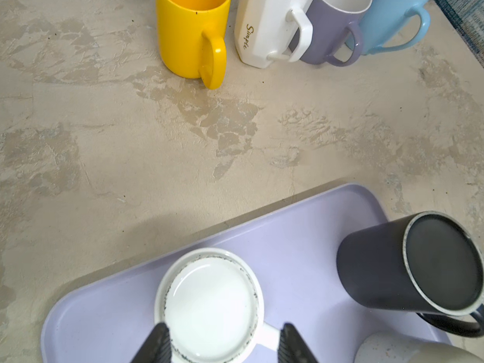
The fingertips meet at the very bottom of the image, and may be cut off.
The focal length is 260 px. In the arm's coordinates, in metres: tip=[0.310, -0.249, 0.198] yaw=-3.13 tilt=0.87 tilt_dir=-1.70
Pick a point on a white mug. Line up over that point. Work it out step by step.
White mug: pixel (212, 307)
Where the gripper would land: (201, 323)
Offset right in the image ~ 0.007 m
Offset up in the image ~ 0.010 m
Image right, in the arm's axes = (cos(yaw), sin(yaw)) = (cos(-3.13), sin(-3.13)) = (-1.000, -0.012)
Image up, in the arm's axes = (-sin(yaw), cos(yaw)) = (0.012, -1.000)
Move = offset right * image right + offset up * image up = 0.007 * (-1.000, -0.012) + 0.010 * (0.012, -1.000) = (-0.007, -0.010) m
Goal = tip + move = (0.310, -0.249) + (-0.007, -0.010) = (0.303, -0.259) m
Distance to move = sqrt((-0.007)**2 + (-0.010)**2) = 0.012 m
Lined up already (within 0.02 m)? 0.012 < 0.02, so yes
